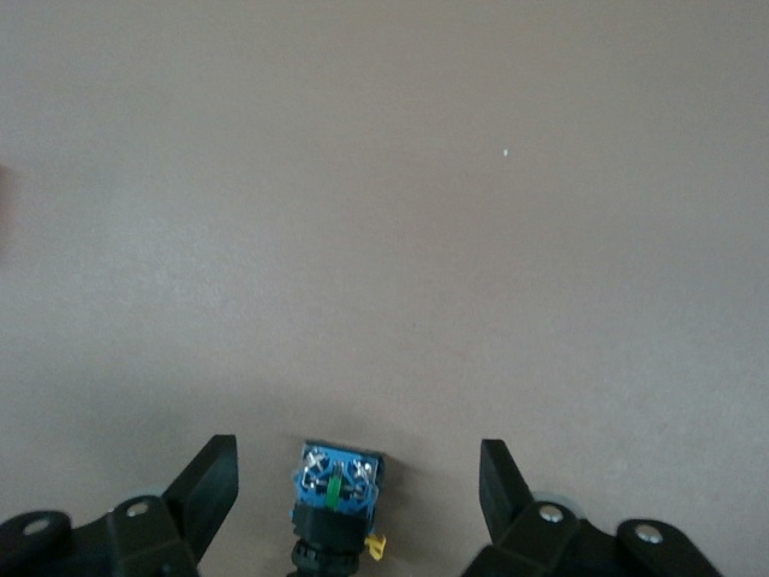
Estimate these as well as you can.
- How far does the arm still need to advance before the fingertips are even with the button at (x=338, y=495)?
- I'd say 22 mm.
